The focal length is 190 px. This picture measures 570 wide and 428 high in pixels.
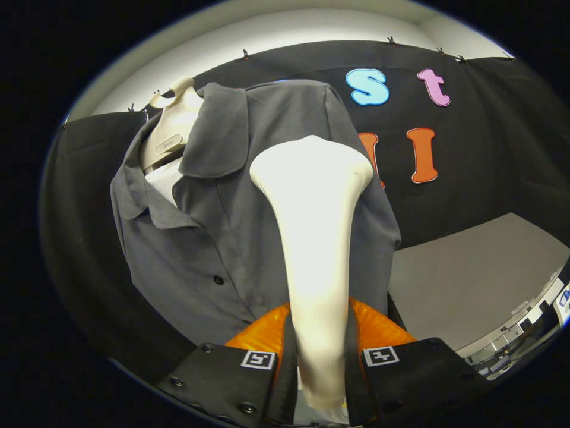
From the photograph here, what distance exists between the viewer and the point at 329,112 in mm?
170

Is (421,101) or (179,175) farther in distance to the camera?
(421,101)

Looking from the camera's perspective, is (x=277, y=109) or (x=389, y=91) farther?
(x=389, y=91)

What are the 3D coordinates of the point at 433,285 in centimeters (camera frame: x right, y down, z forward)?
(26.4, 15.1, 25.4)

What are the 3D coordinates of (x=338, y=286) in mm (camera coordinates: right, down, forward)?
(28, 46, 97)

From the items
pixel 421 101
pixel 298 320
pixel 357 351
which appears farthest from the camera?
pixel 421 101

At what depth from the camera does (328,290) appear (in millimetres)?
96

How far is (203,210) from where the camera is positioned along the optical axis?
8.06 inches

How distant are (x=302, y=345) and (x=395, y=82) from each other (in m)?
1.13

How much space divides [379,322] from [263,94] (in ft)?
0.80

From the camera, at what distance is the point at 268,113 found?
172mm

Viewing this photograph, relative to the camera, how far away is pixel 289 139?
175 millimetres

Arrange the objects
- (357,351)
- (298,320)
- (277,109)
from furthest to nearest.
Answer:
(277,109) → (298,320) → (357,351)

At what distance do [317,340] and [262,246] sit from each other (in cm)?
13.5

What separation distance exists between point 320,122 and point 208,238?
0.19 metres

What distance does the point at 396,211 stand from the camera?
0.90 meters

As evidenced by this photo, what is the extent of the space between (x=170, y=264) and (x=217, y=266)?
8.5 cm

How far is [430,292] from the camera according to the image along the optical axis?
242mm

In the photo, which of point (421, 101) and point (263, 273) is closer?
point (263, 273)

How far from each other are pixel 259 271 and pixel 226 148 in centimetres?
15.8

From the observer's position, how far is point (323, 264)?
0.329 ft

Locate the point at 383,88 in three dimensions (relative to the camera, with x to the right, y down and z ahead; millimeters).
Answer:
(431, -709, 657)

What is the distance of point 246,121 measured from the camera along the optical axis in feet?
0.57
